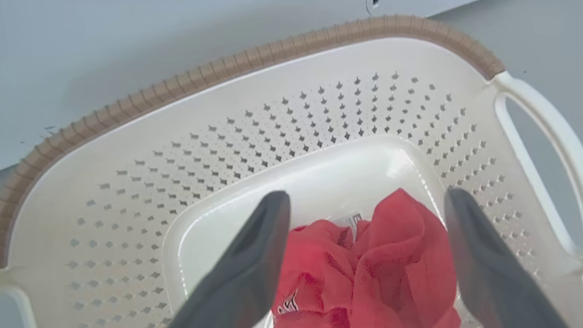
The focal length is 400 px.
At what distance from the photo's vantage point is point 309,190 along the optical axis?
1.193 ft

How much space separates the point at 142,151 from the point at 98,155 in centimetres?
2.6

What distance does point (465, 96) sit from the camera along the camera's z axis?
26.0 cm

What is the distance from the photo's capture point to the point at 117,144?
255mm

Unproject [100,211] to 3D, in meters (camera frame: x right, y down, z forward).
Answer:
(-0.117, 0.031, 0.276)

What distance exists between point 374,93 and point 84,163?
0.184m

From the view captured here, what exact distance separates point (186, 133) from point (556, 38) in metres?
0.352

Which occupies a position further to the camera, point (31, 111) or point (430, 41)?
point (31, 111)

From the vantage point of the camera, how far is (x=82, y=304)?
251 mm

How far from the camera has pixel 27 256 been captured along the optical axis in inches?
9.12

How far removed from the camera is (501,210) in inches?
10.53

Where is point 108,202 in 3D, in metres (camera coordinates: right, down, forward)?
(-0.114, 0.025, 0.279)

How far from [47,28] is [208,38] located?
0.090 meters

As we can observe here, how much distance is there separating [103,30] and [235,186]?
0.511ft

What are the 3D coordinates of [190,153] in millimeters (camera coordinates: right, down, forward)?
(-68, -7, 298)

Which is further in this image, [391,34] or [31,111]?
[31,111]

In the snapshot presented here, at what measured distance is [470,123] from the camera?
0.274 metres

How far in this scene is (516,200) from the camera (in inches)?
9.89

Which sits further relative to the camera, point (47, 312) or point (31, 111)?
point (31, 111)

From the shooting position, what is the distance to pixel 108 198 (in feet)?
0.907

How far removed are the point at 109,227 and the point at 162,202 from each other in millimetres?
44
